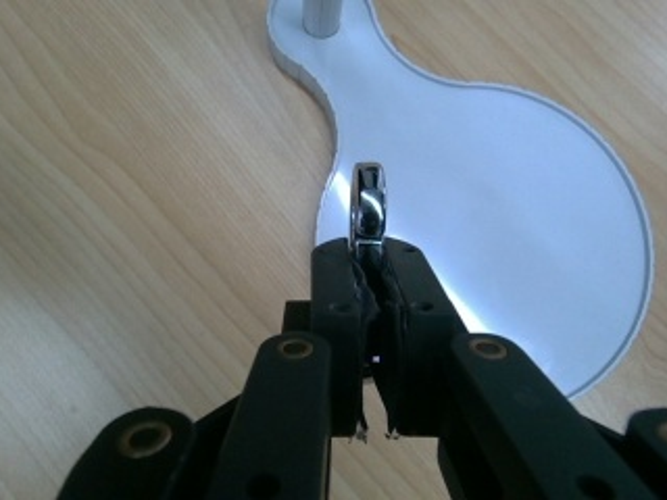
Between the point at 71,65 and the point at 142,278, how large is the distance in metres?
0.125

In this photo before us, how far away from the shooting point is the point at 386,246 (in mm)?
109

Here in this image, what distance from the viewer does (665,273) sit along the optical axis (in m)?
0.241

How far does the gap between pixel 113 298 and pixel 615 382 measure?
25.8 centimetres

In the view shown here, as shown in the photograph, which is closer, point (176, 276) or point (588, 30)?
point (176, 276)

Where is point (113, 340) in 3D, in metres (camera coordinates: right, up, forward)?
(-0.110, -0.045, 0.223)

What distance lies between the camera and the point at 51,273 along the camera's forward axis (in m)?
0.226

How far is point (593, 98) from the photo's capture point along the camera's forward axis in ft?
0.832

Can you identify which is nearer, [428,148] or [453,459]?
[453,459]

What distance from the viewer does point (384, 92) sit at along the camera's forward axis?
0.236 m

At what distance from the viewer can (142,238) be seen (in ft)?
0.757

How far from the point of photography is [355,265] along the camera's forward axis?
0.103 m

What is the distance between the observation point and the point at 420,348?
7.8 centimetres

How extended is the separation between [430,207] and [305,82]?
96 mm

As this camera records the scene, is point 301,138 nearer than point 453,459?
No

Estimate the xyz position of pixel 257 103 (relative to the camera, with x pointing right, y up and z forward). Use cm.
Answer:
(-4.1, 8.0, 24.4)

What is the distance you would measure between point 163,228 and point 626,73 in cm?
26.9

